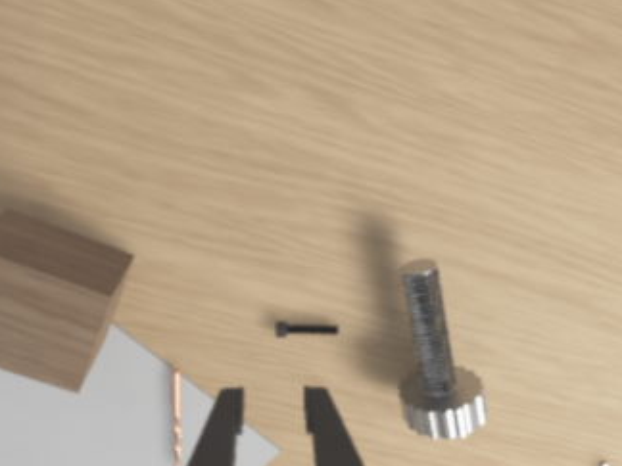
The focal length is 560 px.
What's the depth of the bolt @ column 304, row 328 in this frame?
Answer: 259 millimeters
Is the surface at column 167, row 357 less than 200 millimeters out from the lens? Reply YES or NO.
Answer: NO
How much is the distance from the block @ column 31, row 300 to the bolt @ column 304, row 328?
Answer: 120 millimeters
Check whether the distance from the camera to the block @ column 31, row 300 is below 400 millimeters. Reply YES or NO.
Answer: YES
